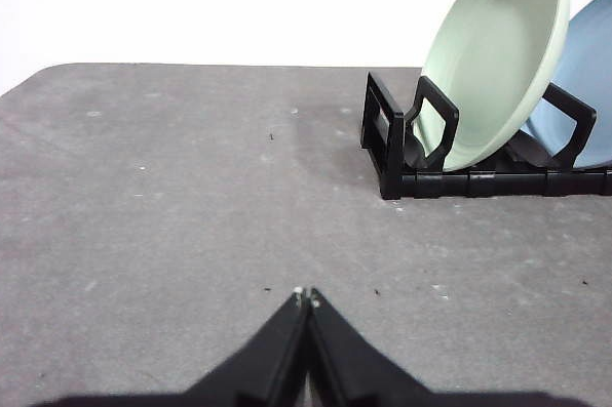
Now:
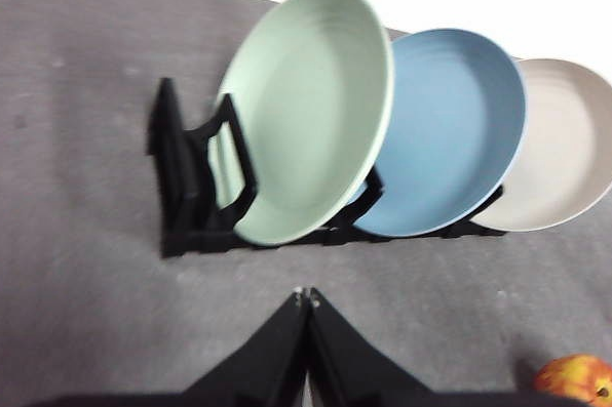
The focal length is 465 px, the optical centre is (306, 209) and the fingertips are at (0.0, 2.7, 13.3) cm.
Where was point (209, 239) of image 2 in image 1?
[422, 181]
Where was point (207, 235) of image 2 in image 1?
[419, 178]
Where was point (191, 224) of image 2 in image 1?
[402, 166]
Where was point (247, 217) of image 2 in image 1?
[454, 156]
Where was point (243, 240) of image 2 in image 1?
[454, 183]
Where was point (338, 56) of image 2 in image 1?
[517, 4]
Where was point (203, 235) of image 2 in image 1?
[415, 178]
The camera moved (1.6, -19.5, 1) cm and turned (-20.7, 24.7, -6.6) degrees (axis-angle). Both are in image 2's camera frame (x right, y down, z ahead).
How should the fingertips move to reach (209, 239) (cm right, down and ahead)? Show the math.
Match in image 1: (422, 181)
Lens distortion: small
Without the rotation = (422, 181) rotated by (20.7, -24.7, 6.6) degrees = (231, 3)
Disparity in y = 3 − 239 = -236 px
Pixels from centre = 3 − 209 = -206 px
Depth = (focal length × move down − pixels from centre × move ahead) / disparity = (465 × (-19.5) − (-206) × 1) / (-236) = (-9067.5 − (-206)) / (-236) = -8861.5 / (-236) = 37.5 cm
Right of the camera = (x − centre x) × depth / focal length = (209 − 306) × 37.5 / 465 = -7.8 cm
Down from the camera = (y − centre y) × depth / focal length = (239 − 209) × 37.5 / 465 = 2.4 cm
Offset = (right, down, depth) − fingertips = (-7.8, 2.4, 37.5) − (0.0, 2.7, 13.3) = (-7.8, -0.3, 24.2) cm
Between the fingers? no
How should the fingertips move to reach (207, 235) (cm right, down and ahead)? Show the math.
Match in image 1: (419, 178)
Lens distortion: small
Without the rotation = (419, 178) rotated by (20.7, -24.7, 6.6) degrees = (228, -1)
Disparity in y = -1 − 235 = -236 px
Pixels from centre = -1 − 209 = -210 px
Depth = (focal length × move down − pixels from centre × move ahead) / disparity = (465 × (-19.5) − (-210) × 1) / (-236) = (-9067.5 − (-210)) / (-236) = -8857.5 / (-236) = 37.5 cm
Right of the camera = (x − centre x) × depth / focal length = (207 − 306) × 37.5 / 465 = -8.0 cm
Down from the camera = (y − centre y) × depth / focal length = (235 − 209) × 37.5 / 465 = 2.1 cm
Offset = (right, down, depth) − fingertips = (-8.0, 2.1, 37.5) − (0.0, 2.7, 13.3) = (-8.0, -0.6, 24.2) cm
Between the fingers? no
